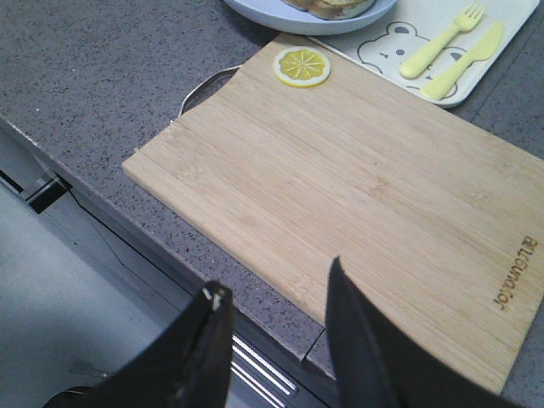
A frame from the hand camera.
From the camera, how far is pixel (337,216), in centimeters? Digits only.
34.0

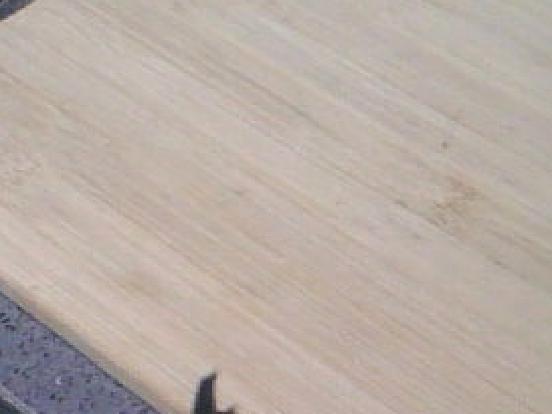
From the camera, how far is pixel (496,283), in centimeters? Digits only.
34.5

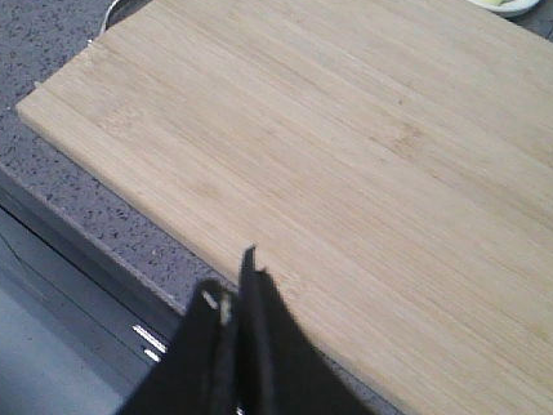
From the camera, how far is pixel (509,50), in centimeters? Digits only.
39.2

